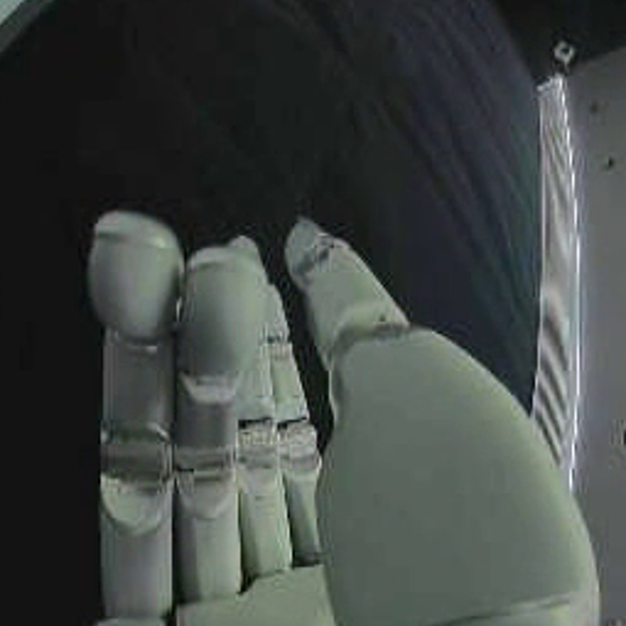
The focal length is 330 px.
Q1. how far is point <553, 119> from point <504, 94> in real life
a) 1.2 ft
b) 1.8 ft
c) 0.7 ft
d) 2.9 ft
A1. d) 2.9 ft

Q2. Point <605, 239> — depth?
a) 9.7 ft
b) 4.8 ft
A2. b) 4.8 ft

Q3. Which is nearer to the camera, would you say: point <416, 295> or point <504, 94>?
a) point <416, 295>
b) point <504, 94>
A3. a) point <416, 295>

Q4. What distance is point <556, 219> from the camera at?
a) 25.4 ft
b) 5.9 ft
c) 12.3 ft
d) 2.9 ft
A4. b) 5.9 ft

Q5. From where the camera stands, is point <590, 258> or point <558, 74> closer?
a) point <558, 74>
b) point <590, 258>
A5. b) point <590, 258>

